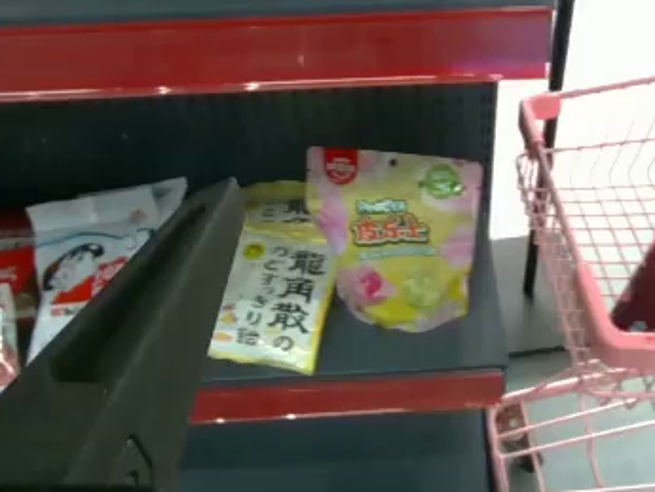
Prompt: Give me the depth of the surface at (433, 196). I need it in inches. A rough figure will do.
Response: around 23 in

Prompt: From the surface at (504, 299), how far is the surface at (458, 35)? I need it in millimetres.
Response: around 1010 mm

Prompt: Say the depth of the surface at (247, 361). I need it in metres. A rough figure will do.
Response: around 0.69 m

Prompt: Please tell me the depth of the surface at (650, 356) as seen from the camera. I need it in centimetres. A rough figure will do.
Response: around 41 cm

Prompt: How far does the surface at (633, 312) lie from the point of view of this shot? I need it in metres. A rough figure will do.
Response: around 0.49 m

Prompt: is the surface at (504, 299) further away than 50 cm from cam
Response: yes

